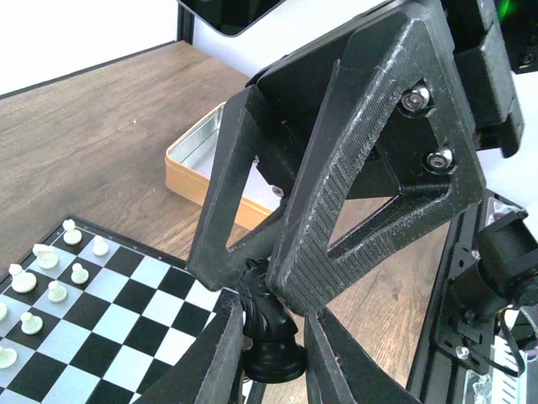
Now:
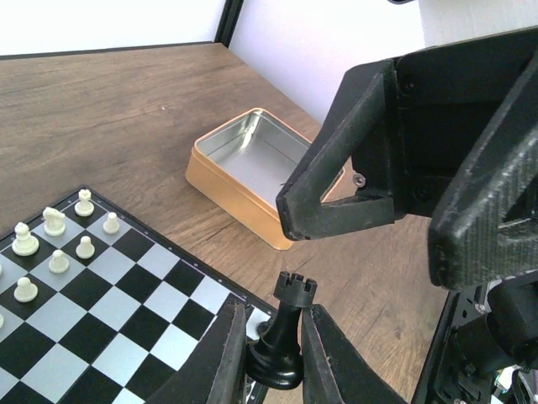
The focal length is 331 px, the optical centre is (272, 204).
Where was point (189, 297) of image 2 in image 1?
[184, 300]
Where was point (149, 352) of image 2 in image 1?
[153, 357]
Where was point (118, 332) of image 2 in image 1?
[122, 344]
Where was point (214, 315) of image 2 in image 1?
[210, 312]
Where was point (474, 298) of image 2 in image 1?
[471, 245]
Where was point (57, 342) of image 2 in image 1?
[68, 364]
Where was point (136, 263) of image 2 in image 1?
[130, 278]
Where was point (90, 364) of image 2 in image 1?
[101, 378]
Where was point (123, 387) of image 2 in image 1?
[135, 392]
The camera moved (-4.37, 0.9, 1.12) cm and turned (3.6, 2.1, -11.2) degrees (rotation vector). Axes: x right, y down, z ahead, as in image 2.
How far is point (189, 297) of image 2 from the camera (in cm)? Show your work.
Same point in image 1: (184, 300)
Lens distortion: small
Without the rotation = (184, 300) rotated by (-3.6, -2.1, 11.2) degrees = (149, 303)
Parallax in x = 149 - 189 = -40 px
Pixels from centre = 149 - 272 = -123 px
Depth = (focal length * move right - pixels from centre * move ahead) / parallax = (331 * (-4.37) - (-123) * 1.12) / (-40) = (-1446.47 - (-137.76)) / (-40) = -1308.71 / (-40) = 32.7 cm
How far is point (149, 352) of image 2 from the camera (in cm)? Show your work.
Same point in image 1: (153, 357)
Lens distortion: small
Without the rotation = (153, 357) rotated by (-3.6, -2.1, 11.2) degrees = (104, 357)
Parallax in x = 104 - 149 = -45 px
Pixels from centre = 104 - 272 = -168 px
Depth = (focal length * move right - pixels from centre * move ahead) / parallax = (331 * (-4.37) - (-168) * 1.12) / (-45) = (-1446.47 - (-188.16)) / (-45) = -1258.31 / (-45) = 28.0 cm
